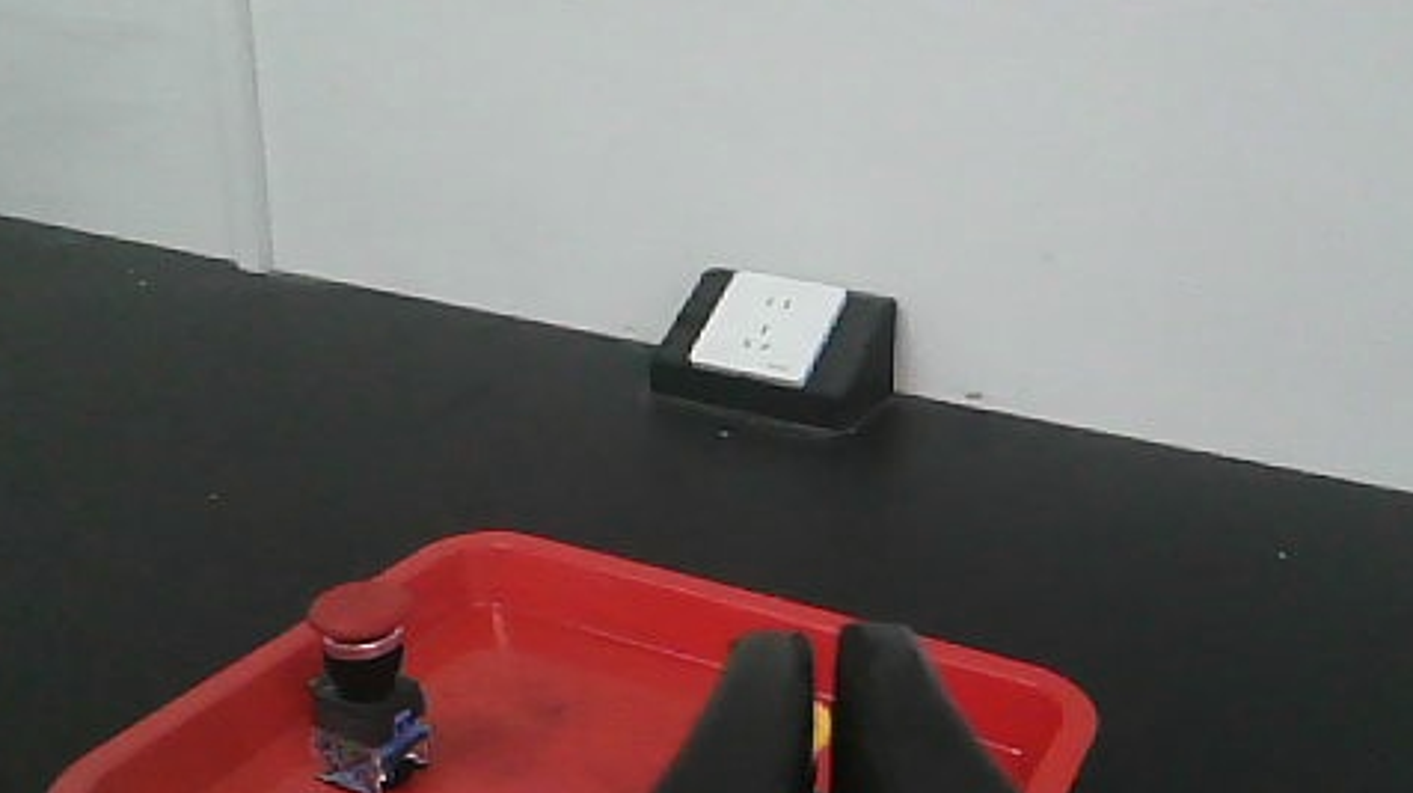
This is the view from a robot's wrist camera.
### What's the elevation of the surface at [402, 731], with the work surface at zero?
It's 31 mm up.

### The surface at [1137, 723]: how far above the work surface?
It's 0 mm up.

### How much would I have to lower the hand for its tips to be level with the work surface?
The drop is 296 mm.

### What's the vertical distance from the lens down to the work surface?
The camera is at 365 mm.

